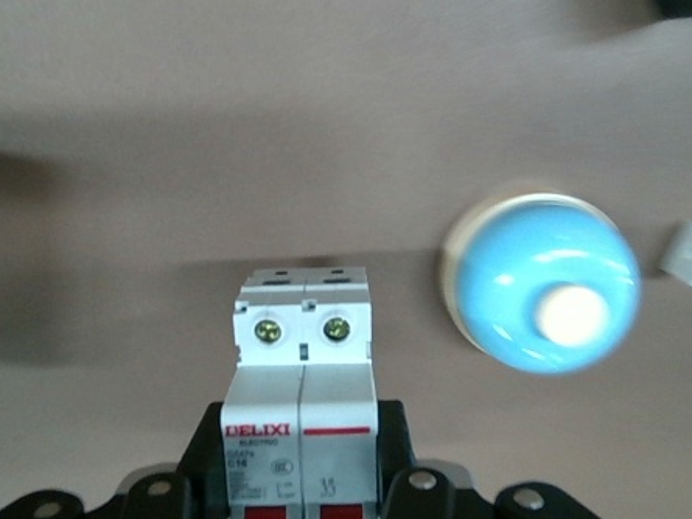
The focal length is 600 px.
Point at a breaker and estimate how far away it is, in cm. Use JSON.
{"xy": [300, 409], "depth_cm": 13.6}
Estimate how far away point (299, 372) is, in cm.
15.3
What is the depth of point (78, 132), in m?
0.200
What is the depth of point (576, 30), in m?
0.197
